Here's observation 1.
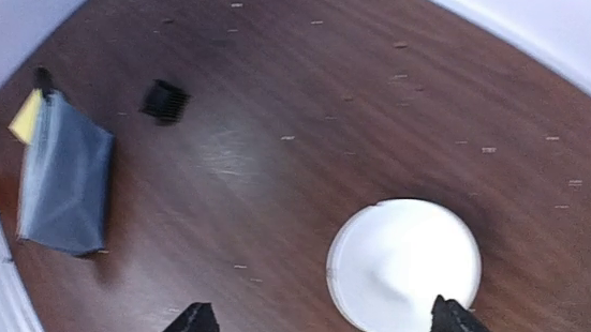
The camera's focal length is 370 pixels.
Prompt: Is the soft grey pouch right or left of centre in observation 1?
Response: left

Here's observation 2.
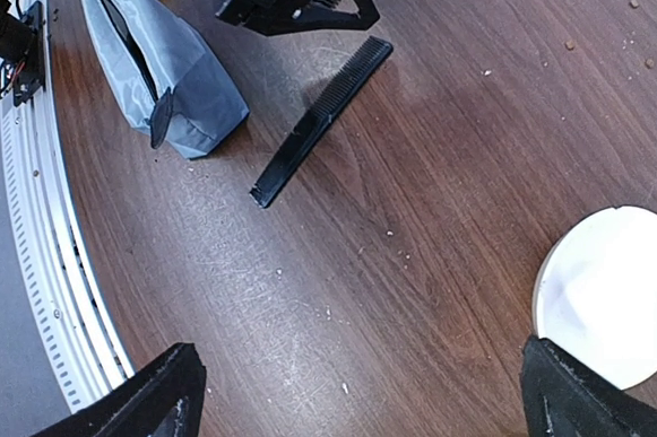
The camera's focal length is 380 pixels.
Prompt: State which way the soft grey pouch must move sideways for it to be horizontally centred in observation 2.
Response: right

